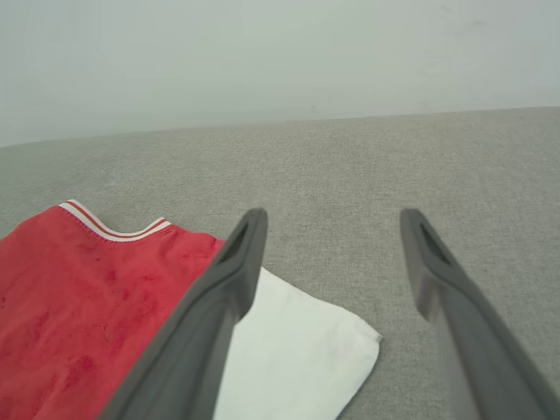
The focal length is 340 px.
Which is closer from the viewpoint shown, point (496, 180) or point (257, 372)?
point (257, 372)

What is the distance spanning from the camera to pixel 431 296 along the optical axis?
7.9 cm

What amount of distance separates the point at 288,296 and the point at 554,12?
1.812 ft

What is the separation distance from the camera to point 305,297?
0.229 meters

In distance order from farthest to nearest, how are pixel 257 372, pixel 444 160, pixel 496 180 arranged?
pixel 444 160 > pixel 496 180 > pixel 257 372

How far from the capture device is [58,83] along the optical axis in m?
0.696

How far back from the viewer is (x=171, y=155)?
0.431m

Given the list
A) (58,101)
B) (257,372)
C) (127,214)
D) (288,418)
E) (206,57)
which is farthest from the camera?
(58,101)

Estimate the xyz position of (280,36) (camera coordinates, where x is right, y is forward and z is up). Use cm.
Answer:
(0.0, 53.7, 28.1)

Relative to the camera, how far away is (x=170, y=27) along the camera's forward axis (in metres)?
0.572

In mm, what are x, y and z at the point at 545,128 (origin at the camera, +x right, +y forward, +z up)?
(293, 328, 90)

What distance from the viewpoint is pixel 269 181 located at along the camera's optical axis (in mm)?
342

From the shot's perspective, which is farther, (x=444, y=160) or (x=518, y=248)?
(x=444, y=160)

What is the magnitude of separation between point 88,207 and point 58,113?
49.3cm

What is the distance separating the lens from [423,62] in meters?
0.508

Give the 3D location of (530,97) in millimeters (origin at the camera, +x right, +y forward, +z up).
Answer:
(418, 497, 188)

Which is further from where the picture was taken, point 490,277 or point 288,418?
point 490,277

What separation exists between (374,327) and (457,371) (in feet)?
0.497

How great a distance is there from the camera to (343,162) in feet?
1.122

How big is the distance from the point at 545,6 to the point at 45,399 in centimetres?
68.4

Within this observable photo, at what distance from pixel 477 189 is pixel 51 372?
33.6 cm

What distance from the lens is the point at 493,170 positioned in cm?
28.8
